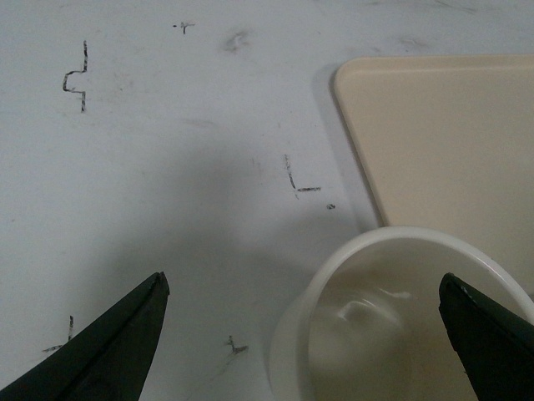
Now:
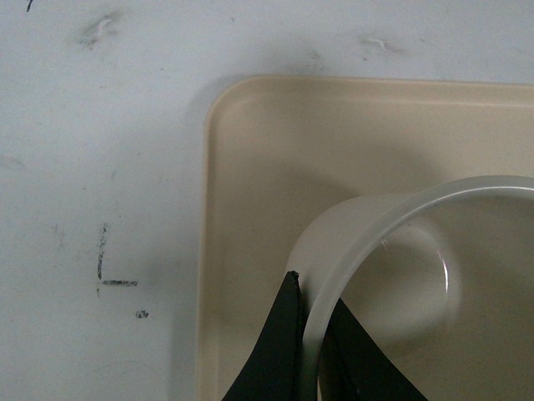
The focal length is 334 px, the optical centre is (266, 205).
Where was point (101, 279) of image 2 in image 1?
[295, 188]
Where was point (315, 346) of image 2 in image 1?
on the gripper
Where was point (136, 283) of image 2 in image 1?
[320, 188]
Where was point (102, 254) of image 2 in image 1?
[290, 173]
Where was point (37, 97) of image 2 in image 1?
[209, 83]
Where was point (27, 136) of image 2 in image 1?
[212, 107]
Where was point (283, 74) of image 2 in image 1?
[366, 59]
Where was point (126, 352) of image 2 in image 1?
[329, 230]
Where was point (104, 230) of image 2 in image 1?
[286, 158]
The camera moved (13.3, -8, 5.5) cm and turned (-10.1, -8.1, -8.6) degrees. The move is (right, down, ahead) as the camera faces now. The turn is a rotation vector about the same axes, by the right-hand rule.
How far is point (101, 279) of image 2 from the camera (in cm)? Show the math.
In image 1: (295, 188)
Lens distortion: small
Without the rotation = (295, 188) rotated by (10.1, 8.1, 8.6) degrees = (352, 135)
Parallax in x = 352 - 101 = 251 px
Pixels from centre = 352 - 266 = 86 px
Depth = (focal length * move right - pixels from centre * move ahead) / parallax = (334 * 13.3 - 86 * 5.5) / 251 = (4442.2 - 473) / 251 = 3969.2 / 251 = 15.8 cm
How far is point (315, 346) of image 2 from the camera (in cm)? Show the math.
In image 1: it moves with the camera, so can't triangulate
Estimated depth ≈ 7.3 cm
